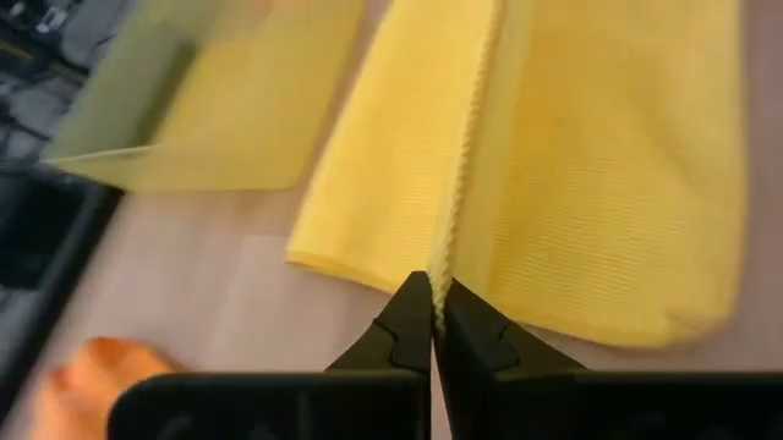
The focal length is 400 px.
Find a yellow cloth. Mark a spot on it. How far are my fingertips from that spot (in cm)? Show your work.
Where the fingertips would meet: pixel (431, 293), depth ≈ 11.0 cm
Yellow cloth: pixel (593, 245), depth ≈ 14.5 cm
Ahead = object depth - fingertip depth = 14.5 - 11.0 = 3.5 cm
Right of the fingertips ≈ 6.3 cm
Down from the fingertips ≈ -1.1 cm
Distance = sqrt(ahead^2 + right^2 + down^2) = sqrt(3.5^2 + 6.3^2 + (-1.1)^2) = 7.3 cm
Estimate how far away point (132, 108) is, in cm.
39.2
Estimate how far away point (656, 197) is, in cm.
14.3
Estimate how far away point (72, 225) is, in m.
0.367
